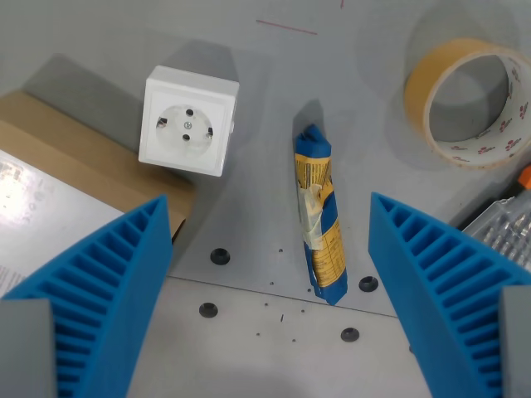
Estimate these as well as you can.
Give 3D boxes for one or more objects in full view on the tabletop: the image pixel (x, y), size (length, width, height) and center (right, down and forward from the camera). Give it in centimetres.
- white power socket: [187, 123]; [6.2, 6.1, 5.0]; [-5.5, -6.0, 37.1] cm
- blue yellow wrapped bar: [323, 243]; [15.0, 3.2, 3.7]; [4.4, 1.5, 41.4] cm

